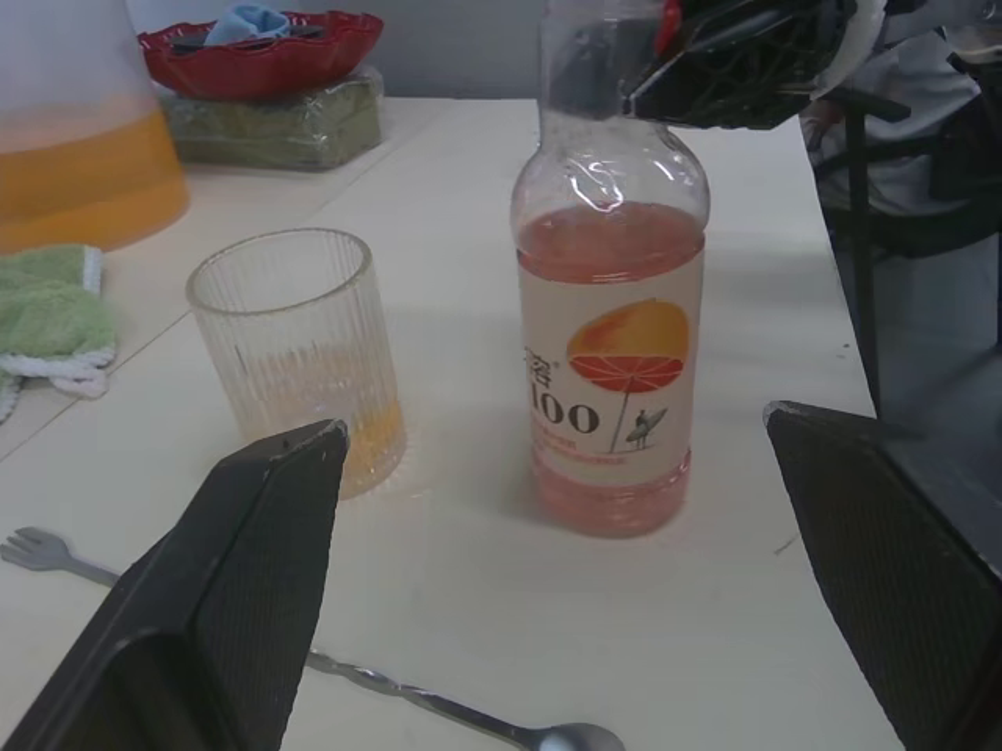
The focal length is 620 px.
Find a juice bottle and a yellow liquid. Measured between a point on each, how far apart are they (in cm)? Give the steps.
Juice bottle: at (611, 204), depth ≈ 16.8 cm
Yellow liquid: at (110, 202), depth ≈ 44.9 cm
Offset across the image ≈ 32.6 cm
Depth offset = 44.9 - 16.8 = 28.1 cm
Total distance = √(offset across the image² + depth offset²) = √(32.6² + 28.1²) = 43.0 cm
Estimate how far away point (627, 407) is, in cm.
19.4
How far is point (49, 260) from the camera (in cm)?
40.3
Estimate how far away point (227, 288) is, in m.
0.234
